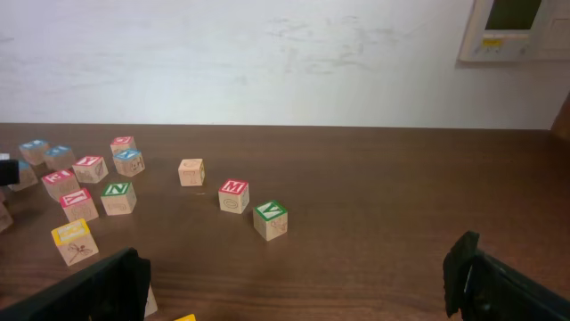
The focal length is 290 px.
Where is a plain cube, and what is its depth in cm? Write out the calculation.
Pixel: (191, 168)
Endpoints: (191, 159), (191, 185)
Apparent size = 185 - 159 = 26 px
Physical size ≈ 3.9 cm
Depth = focal length · physical size / apparent size = 290 · 3.9 / 26 = 43.5 cm
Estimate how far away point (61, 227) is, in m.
0.305
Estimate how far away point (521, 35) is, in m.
0.513
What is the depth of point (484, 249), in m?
0.324
